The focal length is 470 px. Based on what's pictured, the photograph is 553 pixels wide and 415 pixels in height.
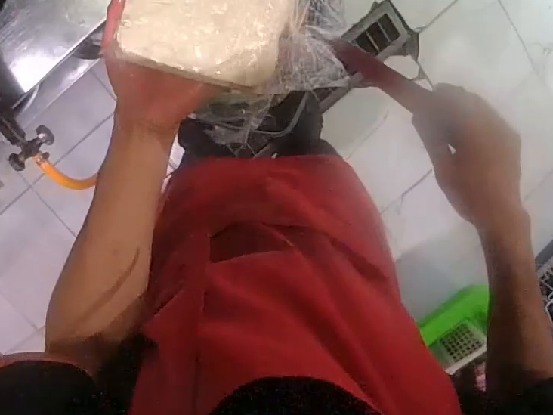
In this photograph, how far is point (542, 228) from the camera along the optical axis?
1707 millimetres

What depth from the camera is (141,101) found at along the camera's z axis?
38.4 cm

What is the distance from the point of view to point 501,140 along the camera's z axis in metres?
0.376

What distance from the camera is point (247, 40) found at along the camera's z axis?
0.339 m

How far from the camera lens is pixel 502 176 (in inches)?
15.07

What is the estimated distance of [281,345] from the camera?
0.273 meters

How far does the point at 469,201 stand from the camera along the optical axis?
0.395 metres

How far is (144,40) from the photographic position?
338 millimetres

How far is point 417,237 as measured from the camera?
1.548m
